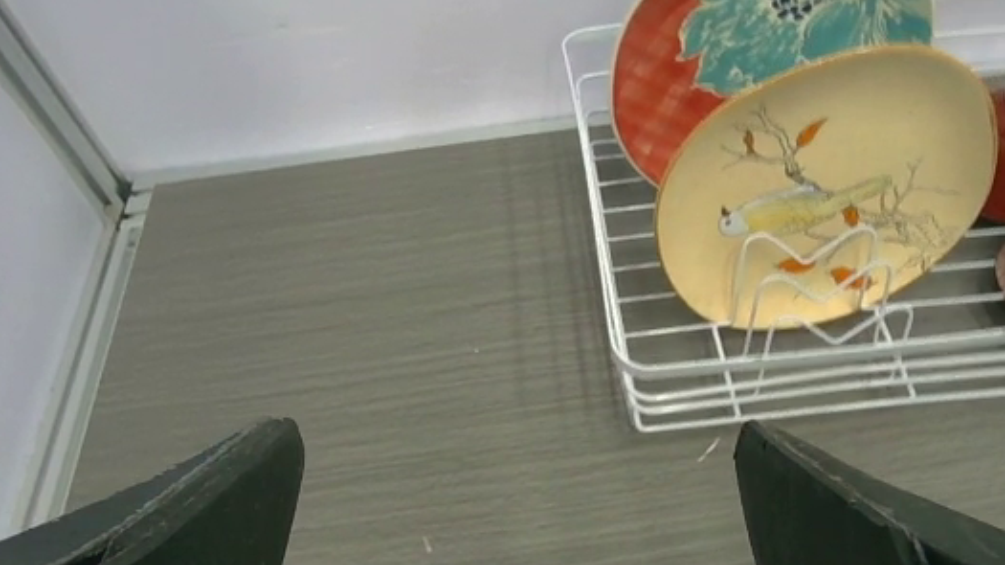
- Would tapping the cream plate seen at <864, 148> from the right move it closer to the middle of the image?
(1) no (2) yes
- (2)
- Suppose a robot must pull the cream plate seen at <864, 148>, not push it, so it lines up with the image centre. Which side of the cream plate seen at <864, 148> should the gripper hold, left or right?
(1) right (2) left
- (2)
